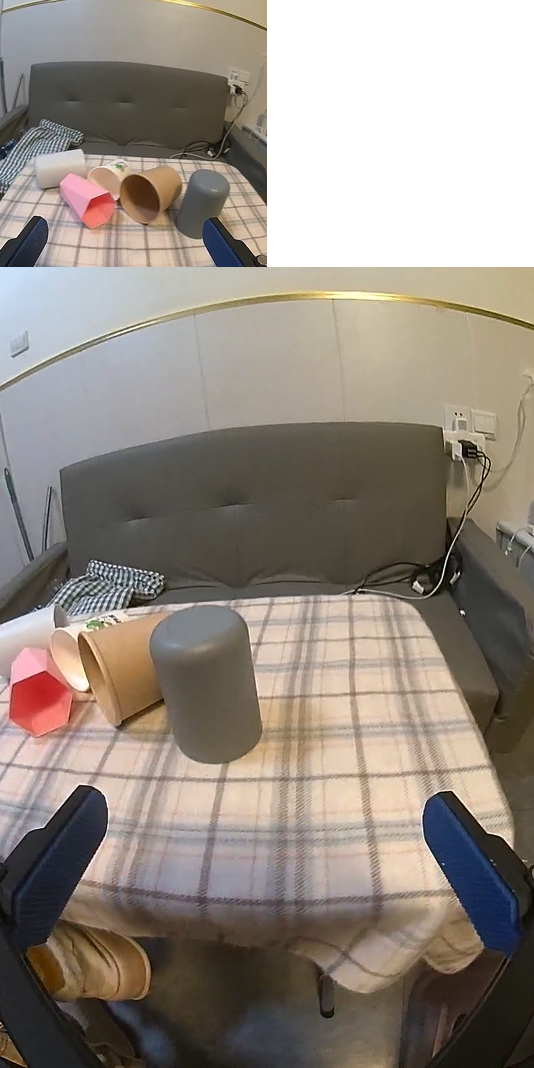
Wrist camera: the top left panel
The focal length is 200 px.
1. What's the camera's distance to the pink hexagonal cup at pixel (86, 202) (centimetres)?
Around 28.7 centimetres
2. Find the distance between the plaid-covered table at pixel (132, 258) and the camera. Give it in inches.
Around 10.5 inches
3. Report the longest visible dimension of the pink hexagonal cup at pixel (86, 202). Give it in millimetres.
Around 108 millimetres
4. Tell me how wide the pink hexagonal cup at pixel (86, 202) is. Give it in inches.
Around 2.2 inches
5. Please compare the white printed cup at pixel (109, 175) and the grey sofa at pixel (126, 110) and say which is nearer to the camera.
The white printed cup
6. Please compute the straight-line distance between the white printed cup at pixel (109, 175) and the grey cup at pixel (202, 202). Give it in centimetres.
Around 17.1 centimetres
